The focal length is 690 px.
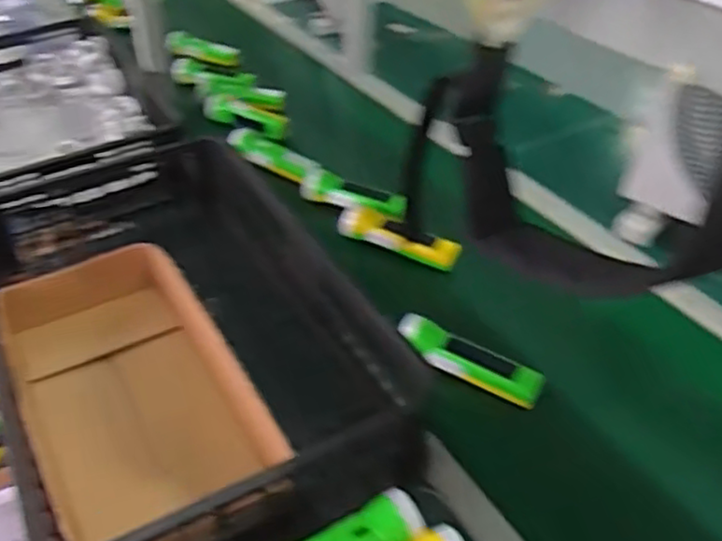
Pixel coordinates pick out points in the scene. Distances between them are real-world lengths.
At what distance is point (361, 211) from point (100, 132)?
0.54 meters

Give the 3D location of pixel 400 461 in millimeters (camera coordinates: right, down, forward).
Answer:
(39, 201, 736)

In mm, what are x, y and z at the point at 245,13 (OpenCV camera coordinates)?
(-306, -677, 1786)

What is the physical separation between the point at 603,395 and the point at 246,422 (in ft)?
1.71

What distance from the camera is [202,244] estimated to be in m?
1.04

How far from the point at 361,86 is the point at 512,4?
1088mm

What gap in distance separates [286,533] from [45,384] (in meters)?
0.36

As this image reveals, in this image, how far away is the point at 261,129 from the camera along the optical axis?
130.7 cm

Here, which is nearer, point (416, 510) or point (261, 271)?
point (416, 510)

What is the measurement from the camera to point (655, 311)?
0.96m

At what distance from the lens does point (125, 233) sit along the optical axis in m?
1.05

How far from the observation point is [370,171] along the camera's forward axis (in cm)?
127.1

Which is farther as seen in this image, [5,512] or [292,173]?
[292,173]

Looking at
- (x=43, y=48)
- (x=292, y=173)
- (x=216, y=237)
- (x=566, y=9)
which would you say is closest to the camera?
(x=566, y=9)

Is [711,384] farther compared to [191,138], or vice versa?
[191,138]

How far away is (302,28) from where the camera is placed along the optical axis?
173.2 cm

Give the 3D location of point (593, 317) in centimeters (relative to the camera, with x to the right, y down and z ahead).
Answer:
(31.2, 6.4, 99.0)

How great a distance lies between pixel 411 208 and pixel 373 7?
93.6 centimetres

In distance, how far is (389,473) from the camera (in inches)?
28.80

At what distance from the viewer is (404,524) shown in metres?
0.68

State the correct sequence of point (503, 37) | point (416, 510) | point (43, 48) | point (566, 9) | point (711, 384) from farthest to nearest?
point (43, 48)
point (711, 384)
point (416, 510)
point (566, 9)
point (503, 37)

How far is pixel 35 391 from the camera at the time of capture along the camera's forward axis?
31.74 inches

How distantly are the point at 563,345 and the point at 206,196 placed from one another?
1.843 ft
